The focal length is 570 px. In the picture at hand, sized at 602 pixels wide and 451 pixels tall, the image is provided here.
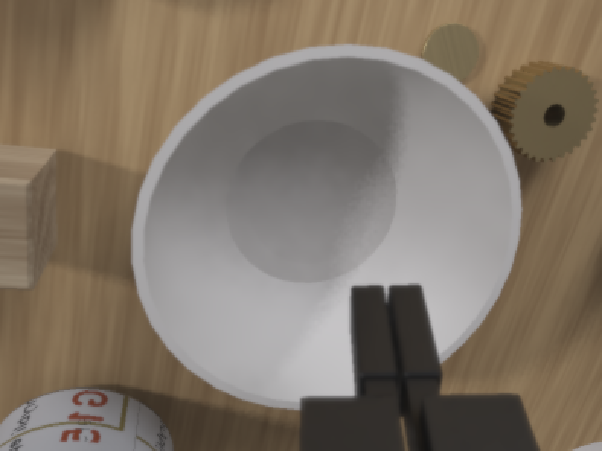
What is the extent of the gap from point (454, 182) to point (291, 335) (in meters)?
0.076

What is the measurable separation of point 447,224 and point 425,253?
0.044ft

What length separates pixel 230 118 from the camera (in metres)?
0.162

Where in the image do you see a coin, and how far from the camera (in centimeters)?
[451, 49], 18.2 centimeters

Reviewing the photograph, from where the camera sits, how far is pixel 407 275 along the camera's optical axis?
19.9cm

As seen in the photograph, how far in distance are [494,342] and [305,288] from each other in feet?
0.295

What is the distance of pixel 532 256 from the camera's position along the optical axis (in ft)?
0.731

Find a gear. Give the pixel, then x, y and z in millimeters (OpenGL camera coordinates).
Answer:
(531, 102), at (75, 40, -182)

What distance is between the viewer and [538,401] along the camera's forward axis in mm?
255

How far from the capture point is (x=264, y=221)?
0.192m

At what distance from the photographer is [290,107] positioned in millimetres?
173

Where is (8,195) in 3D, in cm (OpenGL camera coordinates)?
(-7.5, 0.8, -14.6)

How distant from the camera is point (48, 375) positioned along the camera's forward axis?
20.5 cm

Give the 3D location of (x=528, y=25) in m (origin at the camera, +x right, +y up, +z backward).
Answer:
(0.076, 0.067, -0.186)

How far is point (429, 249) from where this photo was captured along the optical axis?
195 millimetres

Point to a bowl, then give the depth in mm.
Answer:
(320,217), 195 mm
